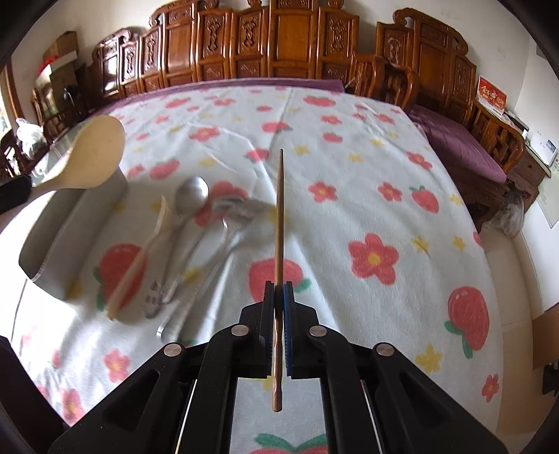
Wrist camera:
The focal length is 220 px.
The distance from the camera to the metal spoon at (190, 198) is 23 centimeters.
The vector from the metal spoon at (190, 198) to the point at (188, 314) has a length of 13 centimeters.
The vector from the cream fork at (147, 251) to the metal fork at (227, 223) has a length of 9 centimeters.
In the depth comparison of the point at (301, 293) and the metal fork at (227, 223), the closer one is the point at (301, 293).
The z-distance from the camera to the point at (173, 72) is 95 centimeters.
The real-world distance between the point at (411, 206) and the point at (202, 219) is approximately 25 centimeters.
Looking through the camera, the cream fork at (147, 251) is about 20 centimeters away.
